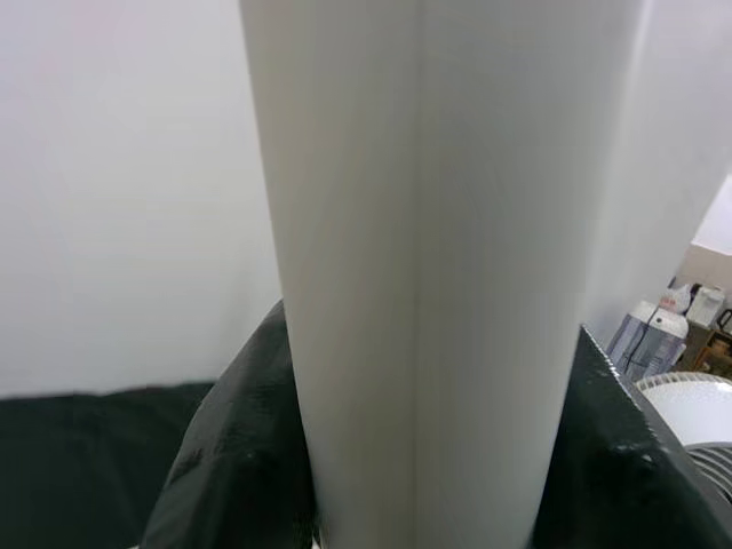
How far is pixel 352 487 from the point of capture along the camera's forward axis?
0.06 meters

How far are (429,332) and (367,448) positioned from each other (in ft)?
0.05

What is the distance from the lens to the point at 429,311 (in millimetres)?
61

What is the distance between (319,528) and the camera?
66 millimetres

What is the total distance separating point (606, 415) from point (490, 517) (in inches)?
0.77

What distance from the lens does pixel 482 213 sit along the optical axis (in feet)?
0.18

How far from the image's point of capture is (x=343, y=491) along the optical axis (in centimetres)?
6.1

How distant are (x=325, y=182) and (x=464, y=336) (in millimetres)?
27

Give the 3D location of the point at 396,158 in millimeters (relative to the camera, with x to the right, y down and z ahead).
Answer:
(3, -13, 54)

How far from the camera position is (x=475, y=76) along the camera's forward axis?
0.167ft

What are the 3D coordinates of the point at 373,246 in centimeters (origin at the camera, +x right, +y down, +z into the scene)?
(0.1, -0.4, 5.9)

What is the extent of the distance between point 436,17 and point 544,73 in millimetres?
14

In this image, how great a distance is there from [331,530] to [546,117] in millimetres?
60

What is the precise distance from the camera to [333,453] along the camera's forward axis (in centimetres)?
6.0

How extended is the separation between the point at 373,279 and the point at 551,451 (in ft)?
0.10

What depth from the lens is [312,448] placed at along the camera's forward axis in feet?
0.20

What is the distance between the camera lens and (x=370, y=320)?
6.2 cm

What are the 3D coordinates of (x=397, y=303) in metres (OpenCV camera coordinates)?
(0.004, 0.004, 0.061)
